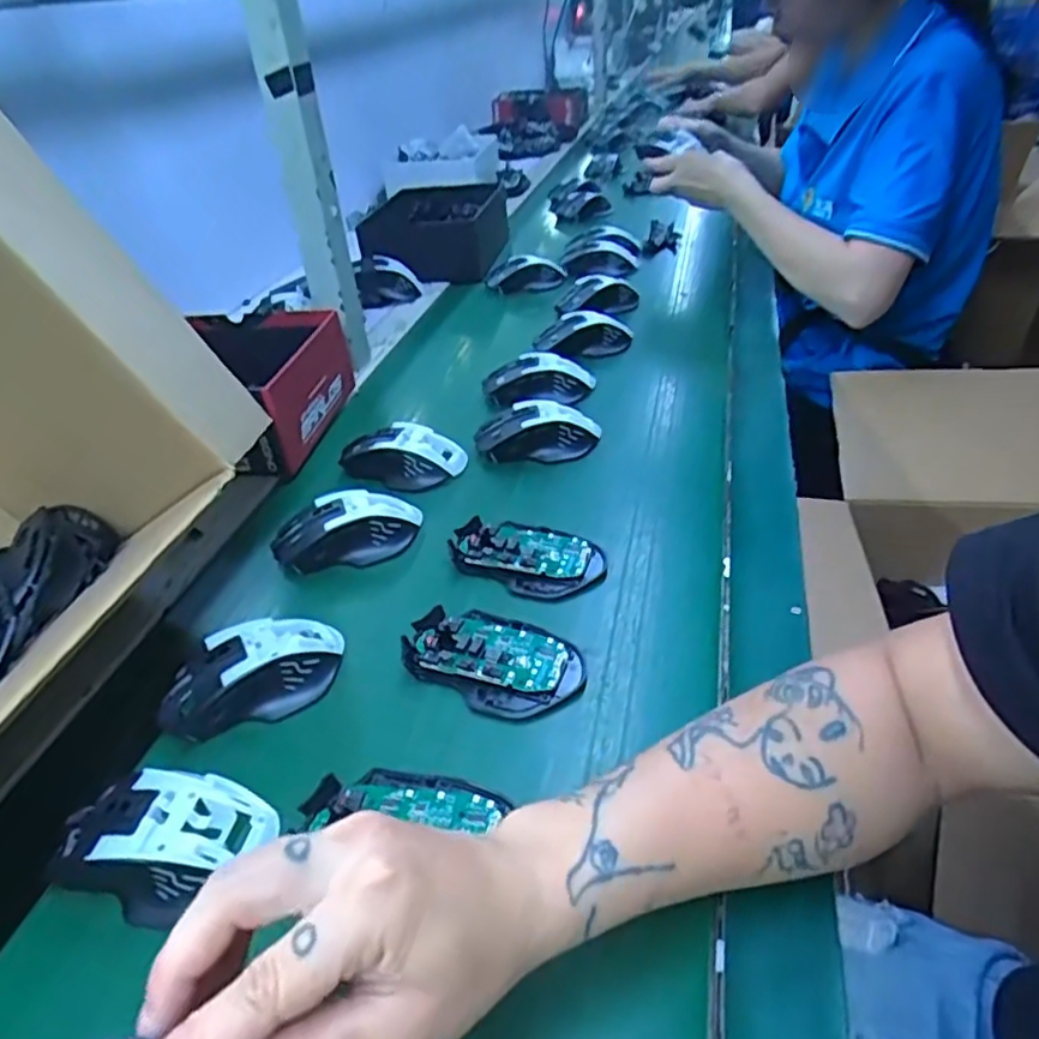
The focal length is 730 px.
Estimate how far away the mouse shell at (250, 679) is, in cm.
46.7
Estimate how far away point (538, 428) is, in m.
0.66
